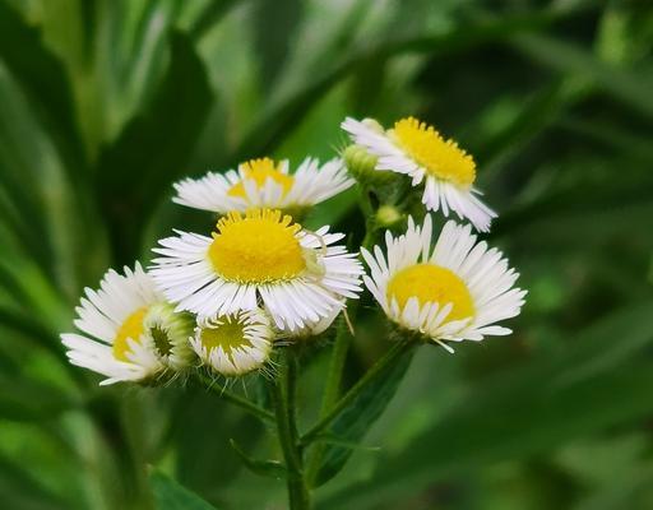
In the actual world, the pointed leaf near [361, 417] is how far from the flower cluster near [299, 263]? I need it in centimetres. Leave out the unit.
2.2
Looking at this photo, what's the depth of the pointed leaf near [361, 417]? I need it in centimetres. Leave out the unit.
13.3
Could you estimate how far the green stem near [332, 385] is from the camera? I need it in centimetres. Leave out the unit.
12.5
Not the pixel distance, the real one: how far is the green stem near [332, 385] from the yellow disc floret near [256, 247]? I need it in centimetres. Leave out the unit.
1.5
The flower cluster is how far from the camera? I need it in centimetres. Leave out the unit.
11.7
